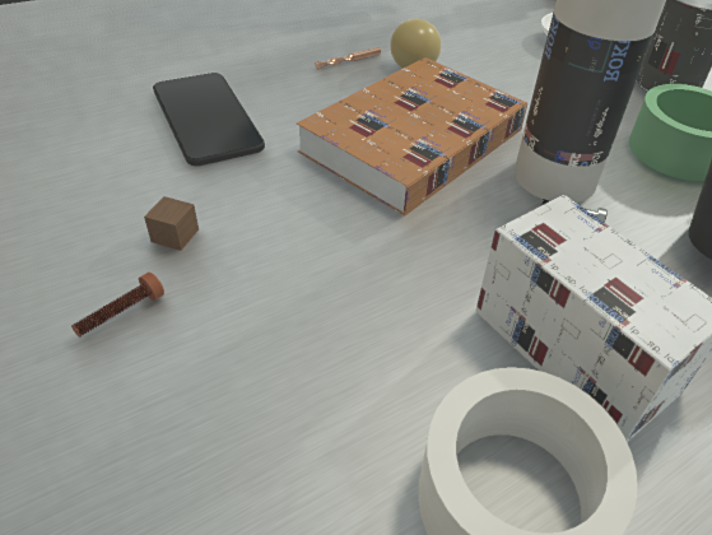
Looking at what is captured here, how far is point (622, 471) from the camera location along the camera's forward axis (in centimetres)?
30.0

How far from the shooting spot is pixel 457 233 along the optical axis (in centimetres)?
49.1

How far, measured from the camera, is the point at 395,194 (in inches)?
19.71

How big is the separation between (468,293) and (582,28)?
0.207 meters

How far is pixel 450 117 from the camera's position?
1.822 feet

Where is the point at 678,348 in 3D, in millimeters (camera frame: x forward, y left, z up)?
(313, -170, -43)

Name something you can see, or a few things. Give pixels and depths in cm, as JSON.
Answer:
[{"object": "box", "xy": [598, 311], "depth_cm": 33.1}, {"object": "phone", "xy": [206, 119], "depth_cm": 58.1}]

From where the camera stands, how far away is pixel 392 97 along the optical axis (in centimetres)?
57.7

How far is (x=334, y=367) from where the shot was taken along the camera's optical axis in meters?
0.398

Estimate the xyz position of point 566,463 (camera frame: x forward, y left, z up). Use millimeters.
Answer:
(349, -121, -112)

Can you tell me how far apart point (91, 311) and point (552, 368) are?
0.307 m

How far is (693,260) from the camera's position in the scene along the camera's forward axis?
0.475m

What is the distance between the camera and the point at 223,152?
545mm
